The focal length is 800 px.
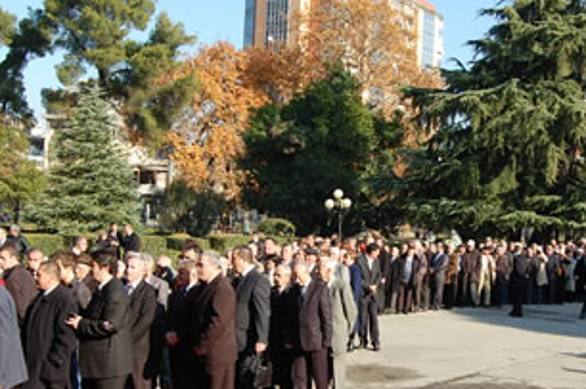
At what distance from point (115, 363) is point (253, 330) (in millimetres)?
1690

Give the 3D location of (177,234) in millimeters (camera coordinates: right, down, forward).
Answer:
(-5670, 2004, 40140)

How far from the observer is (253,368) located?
7688 millimetres

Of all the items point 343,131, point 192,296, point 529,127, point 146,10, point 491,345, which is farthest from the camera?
point 146,10

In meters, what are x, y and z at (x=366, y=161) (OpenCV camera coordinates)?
(3.77, -1.65, 40.63)

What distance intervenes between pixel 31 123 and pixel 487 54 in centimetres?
2736

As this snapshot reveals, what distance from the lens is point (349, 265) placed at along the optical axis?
1386cm

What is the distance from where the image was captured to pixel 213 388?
7.63 m

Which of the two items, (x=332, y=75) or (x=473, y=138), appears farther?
(x=332, y=75)

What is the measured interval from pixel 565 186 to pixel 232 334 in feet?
86.2

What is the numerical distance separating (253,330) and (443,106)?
24253 millimetres

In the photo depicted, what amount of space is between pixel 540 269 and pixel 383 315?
5.90 metres

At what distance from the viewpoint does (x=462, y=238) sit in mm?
32946

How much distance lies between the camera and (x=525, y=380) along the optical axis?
1117cm

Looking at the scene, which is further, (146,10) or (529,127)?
(146,10)

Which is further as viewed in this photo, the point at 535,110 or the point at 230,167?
the point at 230,167

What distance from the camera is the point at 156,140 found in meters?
46.4

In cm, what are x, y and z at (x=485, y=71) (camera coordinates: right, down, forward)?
(776, -494, 3187)

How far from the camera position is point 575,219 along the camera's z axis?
29.6m

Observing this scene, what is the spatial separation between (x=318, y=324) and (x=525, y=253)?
43.6 feet

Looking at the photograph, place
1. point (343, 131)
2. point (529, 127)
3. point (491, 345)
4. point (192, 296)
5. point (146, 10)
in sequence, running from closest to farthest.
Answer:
point (192, 296) < point (491, 345) < point (529, 127) < point (343, 131) < point (146, 10)

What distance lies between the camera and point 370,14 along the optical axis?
4984 cm

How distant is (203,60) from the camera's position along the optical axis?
50.5 meters
